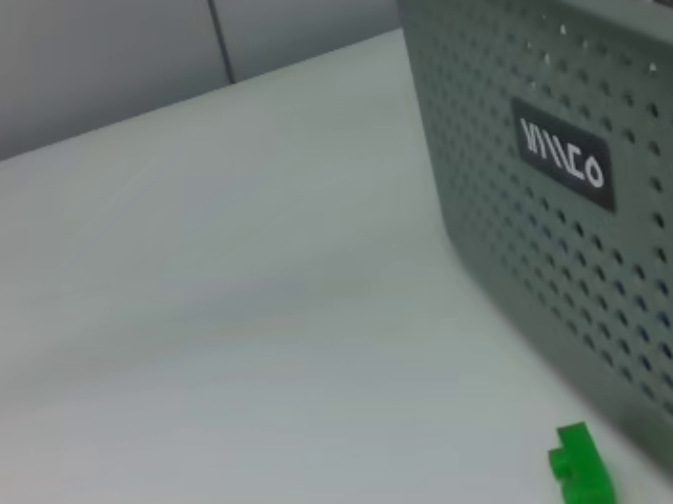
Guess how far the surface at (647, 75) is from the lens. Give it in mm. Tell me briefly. It's roughly 273 mm from the lens.
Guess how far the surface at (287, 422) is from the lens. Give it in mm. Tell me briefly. It's roughly 420 mm from the lens.
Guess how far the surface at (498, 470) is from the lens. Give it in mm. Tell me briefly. It's roughly 376 mm from the lens.
